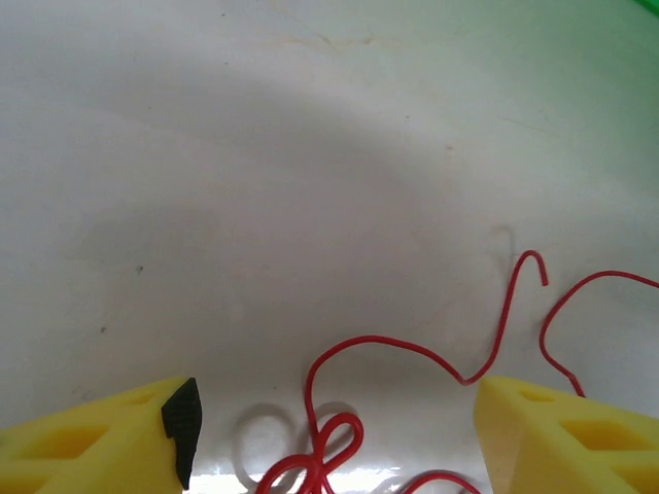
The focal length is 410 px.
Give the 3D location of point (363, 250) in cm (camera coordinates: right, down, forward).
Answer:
(1.0, 0.1, 12.1)

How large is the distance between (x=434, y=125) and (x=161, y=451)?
116 millimetres

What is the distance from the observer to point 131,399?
3.15 inches

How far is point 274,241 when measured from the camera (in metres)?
0.111

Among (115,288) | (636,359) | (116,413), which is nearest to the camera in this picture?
(116,413)

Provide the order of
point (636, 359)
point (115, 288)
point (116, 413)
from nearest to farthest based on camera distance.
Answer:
point (116, 413) → point (115, 288) → point (636, 359)

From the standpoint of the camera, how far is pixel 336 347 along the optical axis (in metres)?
0.118

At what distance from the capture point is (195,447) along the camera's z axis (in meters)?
0.093

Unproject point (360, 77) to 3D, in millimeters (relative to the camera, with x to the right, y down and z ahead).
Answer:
(9, -50, 121)

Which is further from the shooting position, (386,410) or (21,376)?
(386,410)

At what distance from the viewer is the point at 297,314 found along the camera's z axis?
0.372ft

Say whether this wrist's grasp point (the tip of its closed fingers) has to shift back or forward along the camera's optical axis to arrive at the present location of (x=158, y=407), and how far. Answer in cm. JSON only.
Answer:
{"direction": "back", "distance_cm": 1.7}

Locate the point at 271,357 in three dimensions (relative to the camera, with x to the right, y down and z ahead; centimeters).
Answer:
(-1.6, 3.0, 11.1)

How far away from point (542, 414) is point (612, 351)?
12.1 cm

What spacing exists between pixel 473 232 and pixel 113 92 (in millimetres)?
113

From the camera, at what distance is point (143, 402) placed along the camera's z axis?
79 mm

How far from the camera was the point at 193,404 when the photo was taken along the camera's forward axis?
3.63 inches

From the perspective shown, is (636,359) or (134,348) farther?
(636,359)

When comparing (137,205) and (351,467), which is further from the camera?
(351,467)

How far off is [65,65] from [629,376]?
0.223m

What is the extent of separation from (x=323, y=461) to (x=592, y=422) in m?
0.073

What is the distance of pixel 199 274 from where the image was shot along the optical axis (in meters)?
0.103

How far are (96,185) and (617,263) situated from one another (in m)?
0.188

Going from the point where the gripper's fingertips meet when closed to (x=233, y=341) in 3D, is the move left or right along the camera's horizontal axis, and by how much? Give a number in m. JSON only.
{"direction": "left", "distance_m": 0.027}

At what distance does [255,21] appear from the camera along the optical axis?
0.357ft

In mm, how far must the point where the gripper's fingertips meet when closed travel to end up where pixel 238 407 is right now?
30

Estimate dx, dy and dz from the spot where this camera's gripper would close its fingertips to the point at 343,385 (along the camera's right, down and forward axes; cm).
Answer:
(0.2, 0.6, 2.5)
